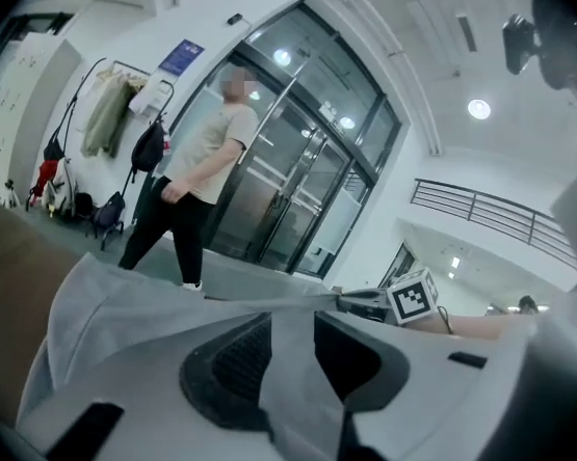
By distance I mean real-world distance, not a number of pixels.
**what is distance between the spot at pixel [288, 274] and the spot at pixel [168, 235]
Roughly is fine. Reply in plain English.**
The vector from the spot at pixel [288, 274] to the spot at pixel [168, 235] has a length of 2.0 meters.

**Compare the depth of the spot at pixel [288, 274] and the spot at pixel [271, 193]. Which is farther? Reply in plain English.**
Between the spot at pixel [288, 274] and the spot at pixel [271, 193], the greater distance from the camera belongs to the spot at pixel [288, 274].

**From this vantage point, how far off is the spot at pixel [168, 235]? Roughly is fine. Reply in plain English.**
The spot at pixel [168, 235] appears at a camera distance of 1.7 meters.

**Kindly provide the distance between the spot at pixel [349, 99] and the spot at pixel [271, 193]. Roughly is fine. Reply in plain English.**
Measured point to point, the spot at pixel [349, 99] and the spot at pixel [271, 193] are 2.3 meters apart.

